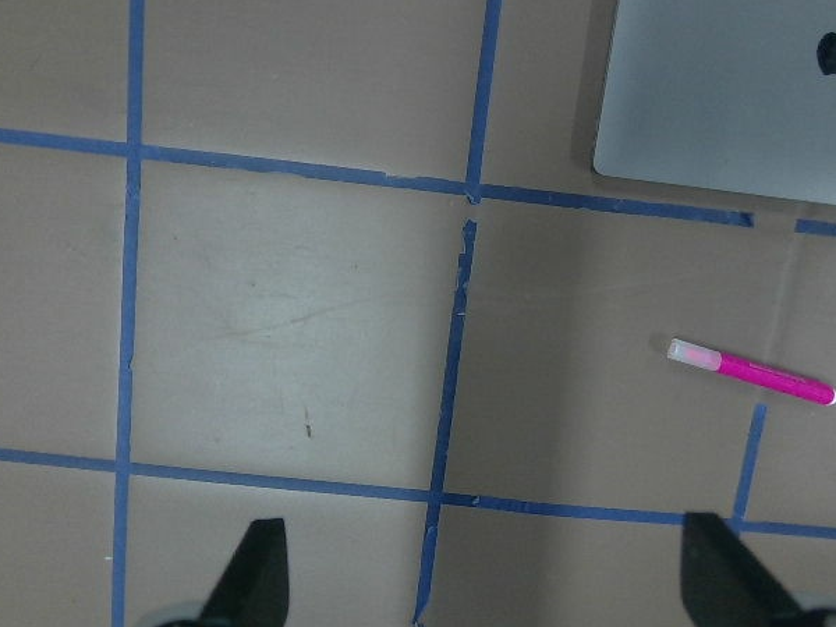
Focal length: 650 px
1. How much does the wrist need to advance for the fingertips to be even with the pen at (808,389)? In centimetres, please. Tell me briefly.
32.5 cm or so.
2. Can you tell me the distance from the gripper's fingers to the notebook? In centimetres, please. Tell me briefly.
My estimate: 40.3 cm.
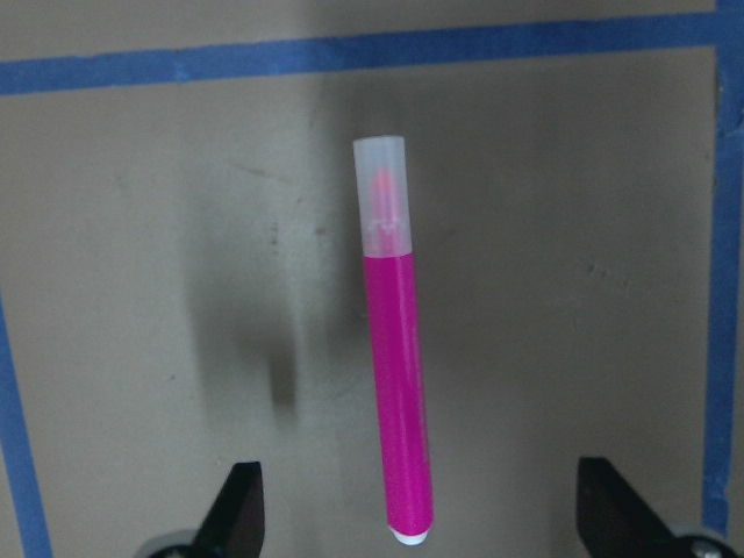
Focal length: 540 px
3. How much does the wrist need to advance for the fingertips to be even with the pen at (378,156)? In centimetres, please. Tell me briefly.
1.2 cm or so.
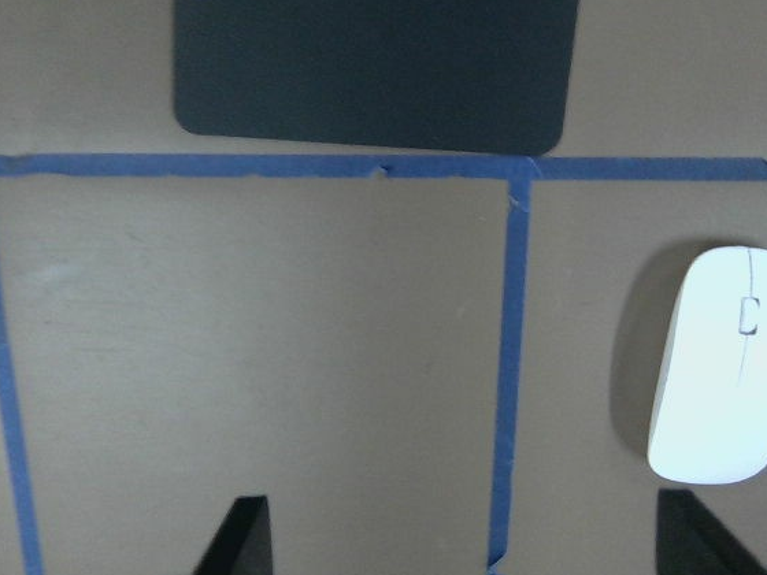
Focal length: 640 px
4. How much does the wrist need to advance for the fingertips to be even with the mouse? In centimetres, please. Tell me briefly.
11.5 cm or so.
